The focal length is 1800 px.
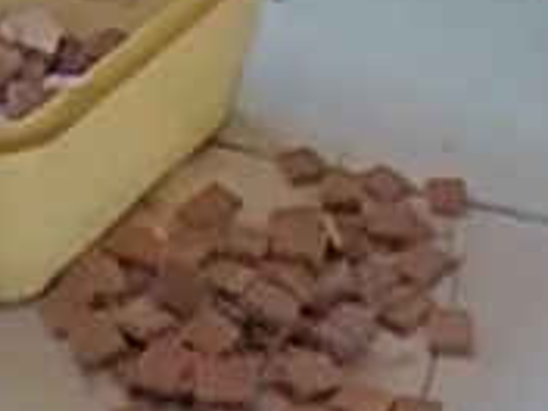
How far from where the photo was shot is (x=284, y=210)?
0.853 m

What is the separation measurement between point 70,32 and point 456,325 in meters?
0.309

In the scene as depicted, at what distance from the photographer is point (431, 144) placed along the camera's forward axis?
3.395ft

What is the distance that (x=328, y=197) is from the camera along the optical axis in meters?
0.875

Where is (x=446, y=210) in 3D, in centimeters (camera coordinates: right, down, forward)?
(8.3, 0.2, 86.3)

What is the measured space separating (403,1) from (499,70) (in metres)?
0.088

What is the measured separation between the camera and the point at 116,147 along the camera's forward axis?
792 millimetres

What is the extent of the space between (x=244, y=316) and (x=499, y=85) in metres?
0.292

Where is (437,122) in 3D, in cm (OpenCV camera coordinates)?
(9.4, -4.7, 103.2)

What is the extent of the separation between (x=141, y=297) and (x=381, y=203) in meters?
0.134

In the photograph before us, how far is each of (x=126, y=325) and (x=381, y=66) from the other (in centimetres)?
33.4

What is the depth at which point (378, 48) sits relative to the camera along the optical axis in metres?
1.077

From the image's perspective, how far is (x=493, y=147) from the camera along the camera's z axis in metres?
1.011

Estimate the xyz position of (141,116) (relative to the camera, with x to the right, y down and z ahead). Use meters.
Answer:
(-0.059, -0.040, 0.803)

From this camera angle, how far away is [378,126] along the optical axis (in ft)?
3.465

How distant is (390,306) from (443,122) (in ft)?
0.808

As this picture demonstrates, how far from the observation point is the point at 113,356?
782 mm

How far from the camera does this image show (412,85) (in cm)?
105.3
